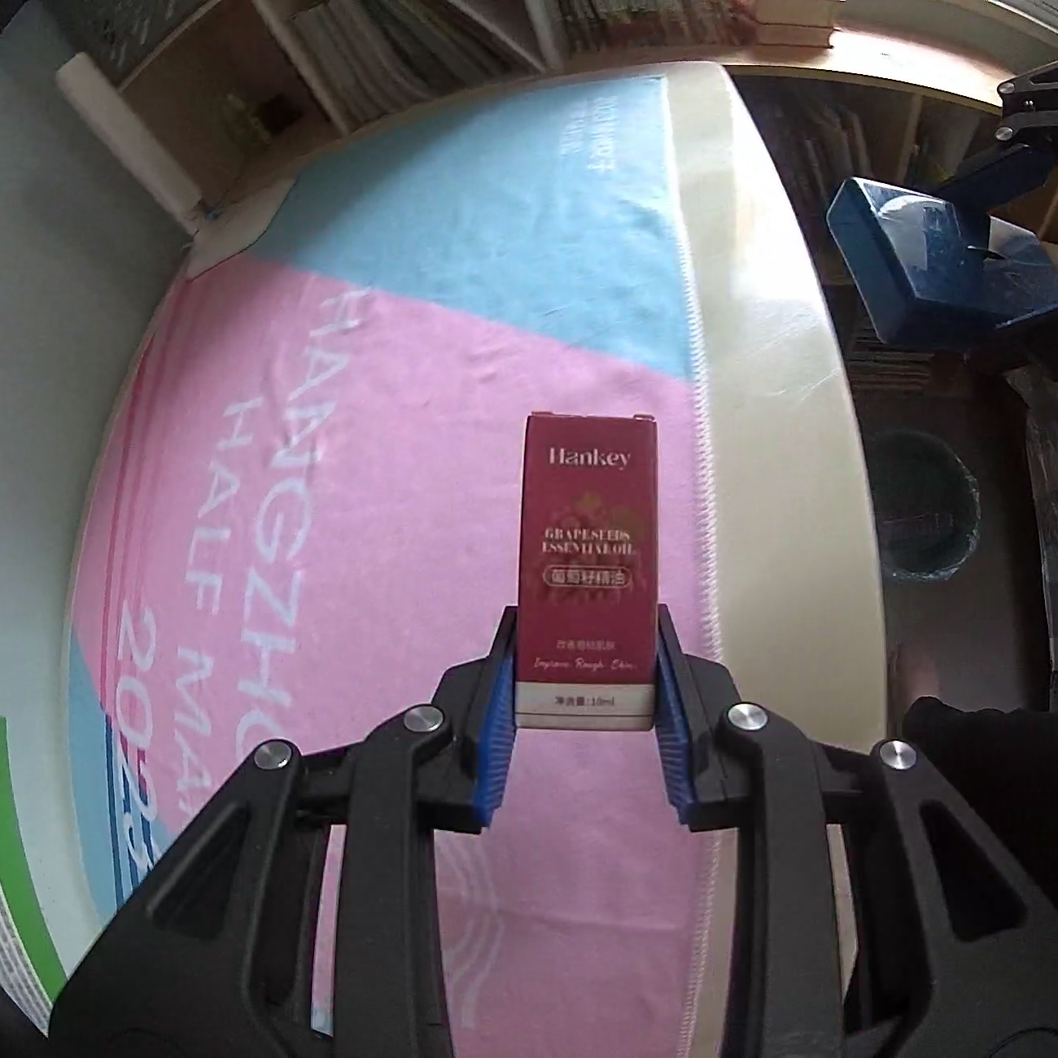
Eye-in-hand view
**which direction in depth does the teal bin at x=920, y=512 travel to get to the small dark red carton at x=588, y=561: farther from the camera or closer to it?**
closer

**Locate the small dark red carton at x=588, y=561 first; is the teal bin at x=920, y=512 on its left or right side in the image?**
right

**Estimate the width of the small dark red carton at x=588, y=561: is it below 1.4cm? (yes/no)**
no

